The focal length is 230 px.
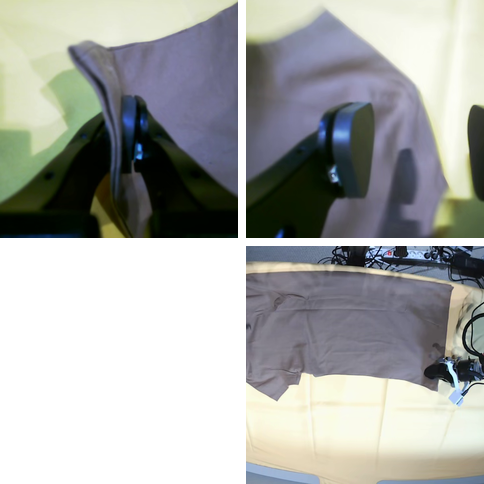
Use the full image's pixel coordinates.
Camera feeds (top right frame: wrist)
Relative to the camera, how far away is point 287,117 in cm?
23.2

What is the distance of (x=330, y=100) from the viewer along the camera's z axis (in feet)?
0.77

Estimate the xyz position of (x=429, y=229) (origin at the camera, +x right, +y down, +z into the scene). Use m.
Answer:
(0.058, 0.101, 0.194)

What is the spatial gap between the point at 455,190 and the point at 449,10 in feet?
0.67

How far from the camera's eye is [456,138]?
0.21m

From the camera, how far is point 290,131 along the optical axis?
0.23 meters

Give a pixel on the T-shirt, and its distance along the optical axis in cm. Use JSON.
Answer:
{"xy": [256, 115], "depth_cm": 23.5}

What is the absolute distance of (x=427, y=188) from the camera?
204 millimetres

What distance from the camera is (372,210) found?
203mm

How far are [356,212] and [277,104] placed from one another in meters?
0.12

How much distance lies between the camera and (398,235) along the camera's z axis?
7.69 inches

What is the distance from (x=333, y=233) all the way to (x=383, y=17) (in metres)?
0.22

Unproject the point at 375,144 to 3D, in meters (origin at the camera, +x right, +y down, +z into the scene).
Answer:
(0.012, 0.024, 0.219)

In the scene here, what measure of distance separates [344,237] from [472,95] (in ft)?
0.61

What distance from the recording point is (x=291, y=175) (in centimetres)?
7.3
